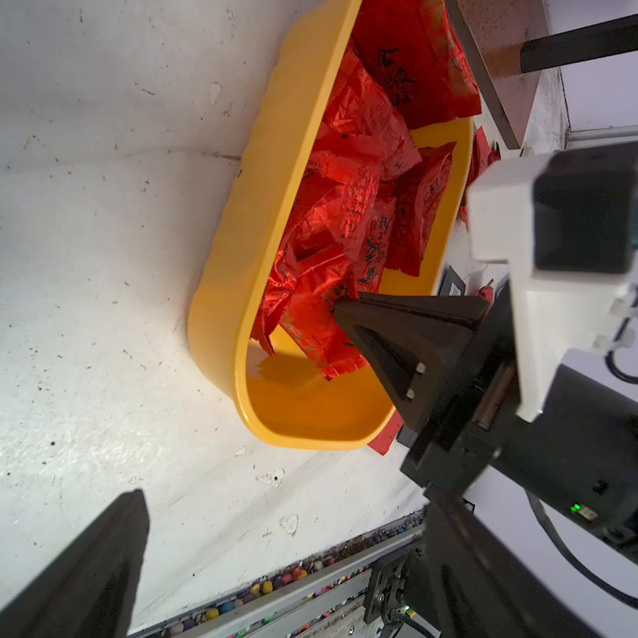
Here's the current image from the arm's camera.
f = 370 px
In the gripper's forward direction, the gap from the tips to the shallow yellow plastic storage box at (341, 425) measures 12.2 cm.
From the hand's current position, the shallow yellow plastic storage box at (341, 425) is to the right.
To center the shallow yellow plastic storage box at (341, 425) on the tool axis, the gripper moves 3.3 cm to the right and 8.8 cm down.
